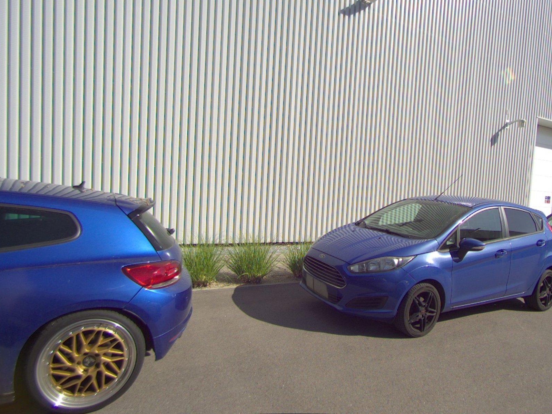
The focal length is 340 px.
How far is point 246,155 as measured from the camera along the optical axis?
24.6ft

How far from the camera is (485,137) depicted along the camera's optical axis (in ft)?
35.4

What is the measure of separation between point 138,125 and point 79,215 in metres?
4.68

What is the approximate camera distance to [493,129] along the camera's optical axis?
10.9 meters

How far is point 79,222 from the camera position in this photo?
90.6 inches

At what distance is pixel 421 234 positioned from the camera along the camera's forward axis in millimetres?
3650

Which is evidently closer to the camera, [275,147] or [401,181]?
[275,147]

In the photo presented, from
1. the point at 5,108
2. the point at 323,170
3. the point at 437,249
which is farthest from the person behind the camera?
the point at 323,170

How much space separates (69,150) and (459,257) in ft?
20.8

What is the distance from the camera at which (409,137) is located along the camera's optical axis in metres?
9.39

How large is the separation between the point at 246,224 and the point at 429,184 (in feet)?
18.9

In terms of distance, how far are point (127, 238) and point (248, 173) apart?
5.23 m

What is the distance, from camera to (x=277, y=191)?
788cm

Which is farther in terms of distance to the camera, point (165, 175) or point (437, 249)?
point (165, 175)

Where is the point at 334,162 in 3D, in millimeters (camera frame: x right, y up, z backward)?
(1471, 1077, -8444)

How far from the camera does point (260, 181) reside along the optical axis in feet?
25.1

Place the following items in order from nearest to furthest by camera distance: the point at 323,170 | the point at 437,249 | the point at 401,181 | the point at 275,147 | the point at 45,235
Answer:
the point at 45,235
the point at 437,249
the point at 275,147
the point at 323,170
the point at 401,181

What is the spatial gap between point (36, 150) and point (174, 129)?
7.43 feet

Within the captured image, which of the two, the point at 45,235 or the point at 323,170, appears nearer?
the point at 45,235

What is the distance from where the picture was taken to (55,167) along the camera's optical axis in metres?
6.10

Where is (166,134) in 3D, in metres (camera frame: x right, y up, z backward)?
(-2.13, 1.36, -6.80)

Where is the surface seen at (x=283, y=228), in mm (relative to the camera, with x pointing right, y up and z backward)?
(178, -485, -7960)

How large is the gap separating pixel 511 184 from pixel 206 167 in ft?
35.3
